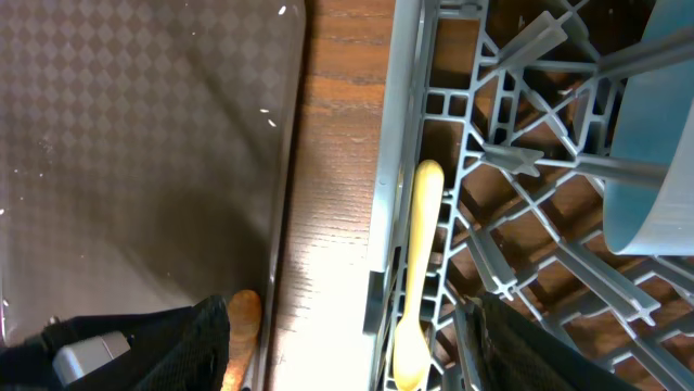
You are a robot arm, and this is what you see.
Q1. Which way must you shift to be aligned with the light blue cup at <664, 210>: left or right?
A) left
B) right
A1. B

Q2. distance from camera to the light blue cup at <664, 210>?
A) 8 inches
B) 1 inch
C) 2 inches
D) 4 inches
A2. D

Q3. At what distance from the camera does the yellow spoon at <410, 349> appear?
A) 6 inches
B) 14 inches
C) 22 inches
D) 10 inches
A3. D

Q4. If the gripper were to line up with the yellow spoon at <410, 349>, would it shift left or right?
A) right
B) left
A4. A

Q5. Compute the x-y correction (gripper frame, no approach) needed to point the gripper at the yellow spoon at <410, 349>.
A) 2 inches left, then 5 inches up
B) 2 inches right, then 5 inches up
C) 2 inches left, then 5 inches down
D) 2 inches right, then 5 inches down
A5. D

